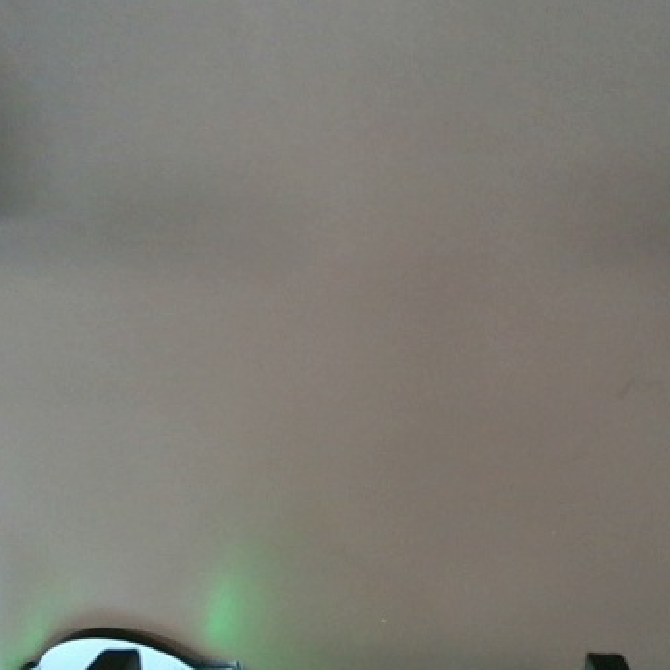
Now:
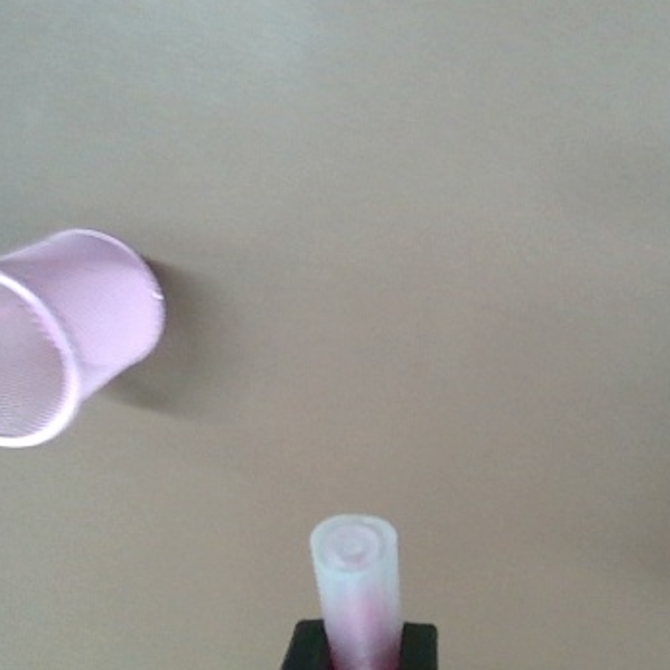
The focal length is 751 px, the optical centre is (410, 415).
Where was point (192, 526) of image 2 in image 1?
[79, 345]
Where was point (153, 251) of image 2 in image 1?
out of view
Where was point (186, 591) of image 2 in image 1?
[107, 418]
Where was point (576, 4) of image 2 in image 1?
out of view
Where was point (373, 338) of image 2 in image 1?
[172, 47]
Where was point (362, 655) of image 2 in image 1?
moved
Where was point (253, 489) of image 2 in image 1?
[122, 284]
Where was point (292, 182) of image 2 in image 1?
out of view
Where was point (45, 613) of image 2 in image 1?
out of view
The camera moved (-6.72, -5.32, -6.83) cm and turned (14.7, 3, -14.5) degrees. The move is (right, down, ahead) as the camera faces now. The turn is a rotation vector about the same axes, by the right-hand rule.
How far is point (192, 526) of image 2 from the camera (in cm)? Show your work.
Same point in image 1: (79, 345)
Lens distortion: small
Corrected for the turn = (79, 345) rotated by (-14.7, -3, 14.5) degrees = (37, 450)
Shift in x = 37 - 192 = -155 px
Pixels from centre = 37 - 410 = -373 px
Depth = (focal length · move right - pixels from centre · move ahead) / shift = (751 · (-6.72) - (-373) · (-6.83)) / (-155) = (-5046.72 - 2547.59) / (-155) = -7594.31 / (-155) = 49.0 cm
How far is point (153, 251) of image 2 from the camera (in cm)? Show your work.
Same point in image 1: out of view, so can't triangulate
Depth ≈ 41.1 cm
